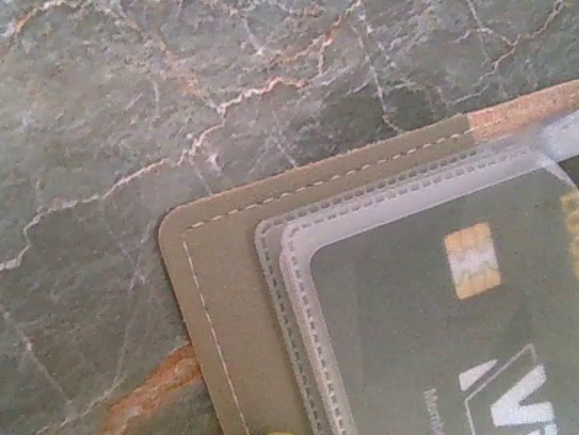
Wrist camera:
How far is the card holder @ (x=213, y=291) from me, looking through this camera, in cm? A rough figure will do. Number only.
9
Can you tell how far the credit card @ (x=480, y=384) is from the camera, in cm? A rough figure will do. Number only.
10
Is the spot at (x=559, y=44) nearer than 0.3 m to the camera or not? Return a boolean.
True
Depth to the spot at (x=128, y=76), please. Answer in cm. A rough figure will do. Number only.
9
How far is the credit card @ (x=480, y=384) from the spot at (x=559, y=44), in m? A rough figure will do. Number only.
0.07
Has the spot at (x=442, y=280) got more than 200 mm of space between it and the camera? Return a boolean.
False
